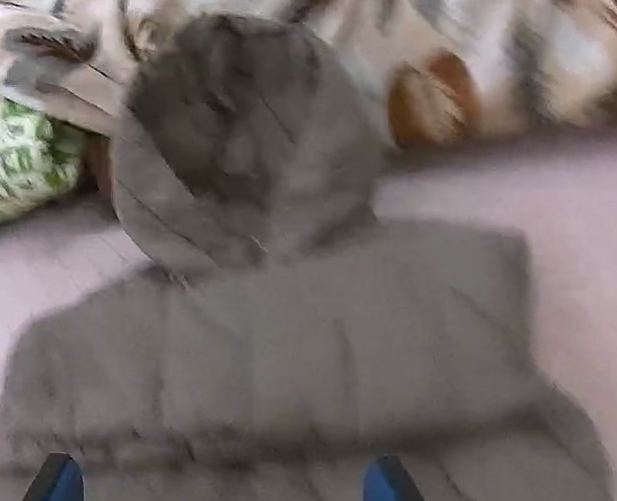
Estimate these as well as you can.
Would you say the spot at pixel (46, 82) is behind the spot at pixel (278, 343), depth-wise, from the camera's view?
Yep
Is the gap between the camera and the patterned blanket at (410, 2) smaller than 300 mm?
Nope
Estimate the distance from the camera to the spot at pixel (208, 161). I need it in mm.
579 mm
Depth estimate for the spot at pixel (37, 165), please. I need it in mm.
602 mm
Compute the depth of the spot at pixel (325, 174) in camera coordinates. I need it in mm.
527 mm
If you measured from the camera, would the spot at pixel (71, 180) or the spot at pixel (210, 332) be closer?
The spot at pixel (210, 332)
